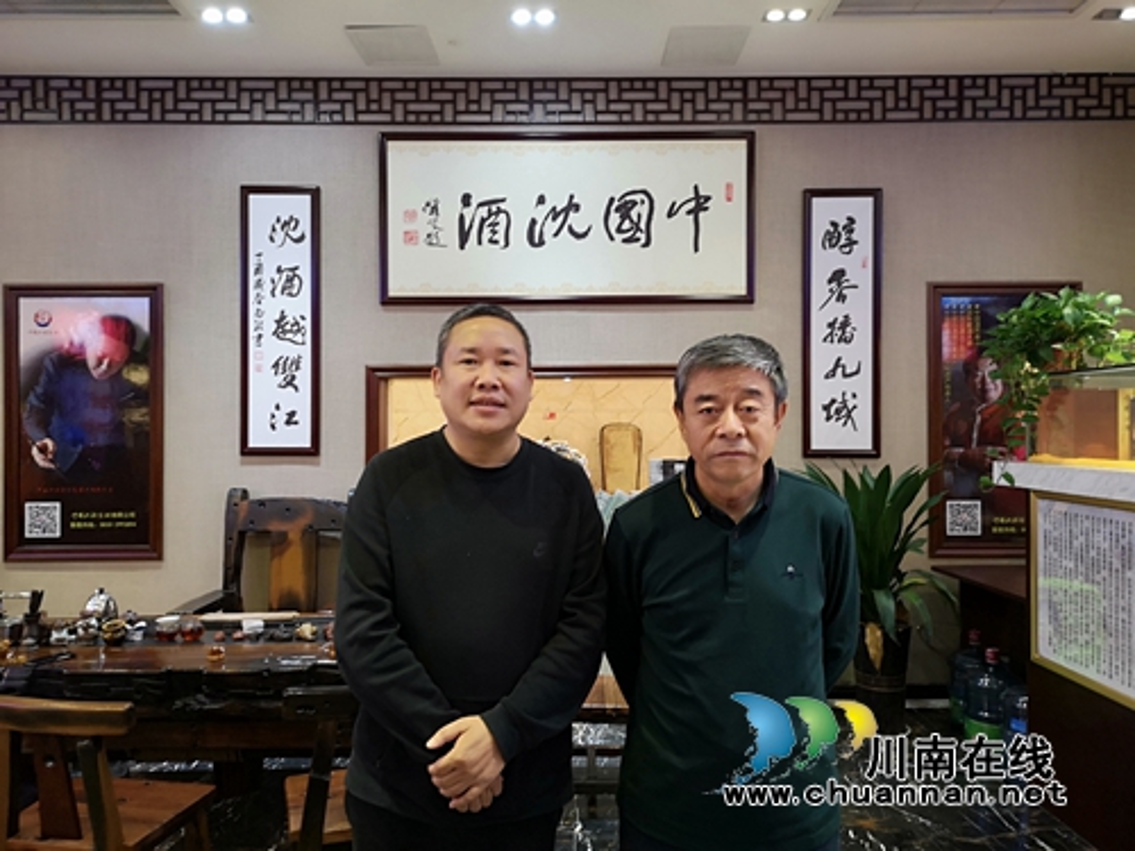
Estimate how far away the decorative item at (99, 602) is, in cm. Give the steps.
Edges: (80, 612), (118, 612)
Physical size ≈ 14.8 cm
Apparent size = 118 - 80 = 38 px
Focal length ≈ 890 px
Depth = focal length × physical size / apparent size = 890 × 14.8 / 38 = 346.6 cm
